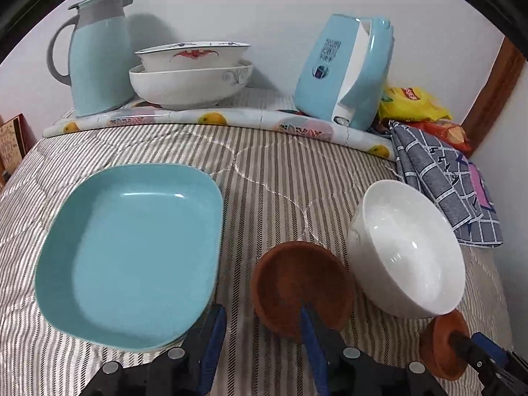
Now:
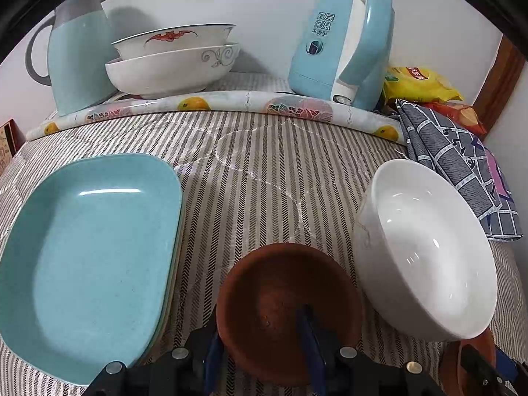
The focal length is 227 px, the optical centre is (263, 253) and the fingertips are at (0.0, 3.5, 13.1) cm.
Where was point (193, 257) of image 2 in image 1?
[223, 252]
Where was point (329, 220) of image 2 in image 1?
[329, 226]
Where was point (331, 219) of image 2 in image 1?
[330, 225]
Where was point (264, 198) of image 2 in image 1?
[277, 207]
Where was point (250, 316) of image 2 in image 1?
[270, 296]
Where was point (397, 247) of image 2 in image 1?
[382, 249]
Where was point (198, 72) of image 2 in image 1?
[218, 89]
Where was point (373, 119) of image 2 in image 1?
[367, 139]
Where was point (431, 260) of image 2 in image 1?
[410, 258]
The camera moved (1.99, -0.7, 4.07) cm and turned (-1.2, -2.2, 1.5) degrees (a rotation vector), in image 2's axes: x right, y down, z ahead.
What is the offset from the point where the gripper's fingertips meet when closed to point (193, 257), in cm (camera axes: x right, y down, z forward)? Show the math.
Same point in image 1: (223, 252)
Lens distortion: small
With the camera's turn undone = (223, 252) rotated by (1.2, 2.2, -1.5) degrees = (232, 248)
Disparity in x = 232 − 193 = 39 px
Pixels from centre = 232 − 263 = -31 px
Depth = (focal length × move right − pixels from centre × move ahead) ÷ disparity = (227 × 1.99 − (-31) × 4.07) ÷ 39 = (451.73 − (-126.17)) ÷ 39 = 577.9 ÷ 39 = 14.8 cm
Right of the camera = (x − centre x) × depth ÷ focal length = (193 − 263) × 14.8 ÷ 227 = -4.6 cm
Down from the camera = (y − centre y) × depth ÷ focal length = (257 − 253) × 14.8 ÷ 227 = 0.3 cm
From the fingertips = (right, down, depth) − fingertips = (-4.6, 0.3, 14.8) − (0.0, 3.5, 13.1) = (-4.6, -3.2, 1.7) cm
Between the fingers? no
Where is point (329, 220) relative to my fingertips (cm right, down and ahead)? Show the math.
Same point in image 1: (329, 226)
Lens distortion: small
With the camera's turn undone = (329, 226) rotated by (1.2, 2.2, -1.5) degrees = (338, 219)
Disparity in x = 338 − 329 = 9 px, too small to triangulate
Estimated depth ≈ 16.9 cm
Right of the camera ≈ 5.1 cm
Down from the camera ≈ -2.5 cm
From the fingertips = (right, down, depth) − fingertips = (5.1, -2.5, 16.9) − (0.0, 3.5, 13.1) = (5.1, -6.0, 3.8) cm
Between the fingers? no
